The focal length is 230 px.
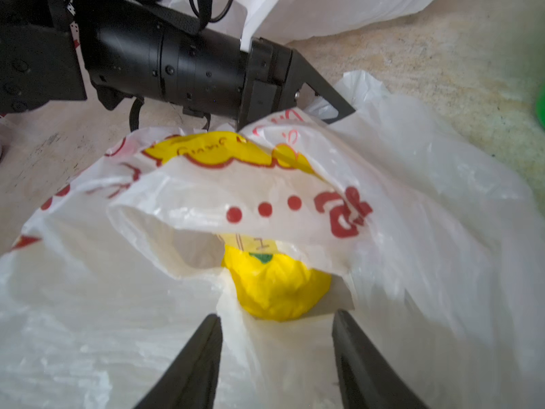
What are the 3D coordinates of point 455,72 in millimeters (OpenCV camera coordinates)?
(182, -122, 224)

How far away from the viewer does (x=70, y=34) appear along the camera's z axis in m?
0.127

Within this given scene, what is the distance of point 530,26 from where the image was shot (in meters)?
0.222

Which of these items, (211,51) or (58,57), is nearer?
(58,57)

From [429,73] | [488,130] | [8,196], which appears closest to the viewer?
[488,130]

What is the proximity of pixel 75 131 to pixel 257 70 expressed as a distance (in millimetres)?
362

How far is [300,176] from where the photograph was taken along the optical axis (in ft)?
0.316

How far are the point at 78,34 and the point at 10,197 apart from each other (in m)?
0.312

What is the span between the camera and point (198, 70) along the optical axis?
16.1 cm

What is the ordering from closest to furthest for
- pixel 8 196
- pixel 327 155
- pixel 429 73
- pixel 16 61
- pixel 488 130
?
pixel 327 155
pixel 16 61
pixel 488 130
pixel 429 73
pixel 8 196

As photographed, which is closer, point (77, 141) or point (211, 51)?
point (211, 51)

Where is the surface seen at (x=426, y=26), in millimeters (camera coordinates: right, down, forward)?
(176, -190, 258)

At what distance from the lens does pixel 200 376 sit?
0.072 meters

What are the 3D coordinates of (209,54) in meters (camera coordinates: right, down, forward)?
(-0.044, -0.098, 0.159)

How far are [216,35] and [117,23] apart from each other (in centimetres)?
6.3

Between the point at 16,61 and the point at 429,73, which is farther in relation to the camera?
the point at 429,73

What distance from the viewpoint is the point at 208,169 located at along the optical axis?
8.4cm

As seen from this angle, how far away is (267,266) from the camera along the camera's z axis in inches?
4.99

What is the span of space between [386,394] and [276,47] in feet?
0.568

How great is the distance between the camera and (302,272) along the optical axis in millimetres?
126

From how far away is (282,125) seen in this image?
11.0 centimetres

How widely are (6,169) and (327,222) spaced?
513mm
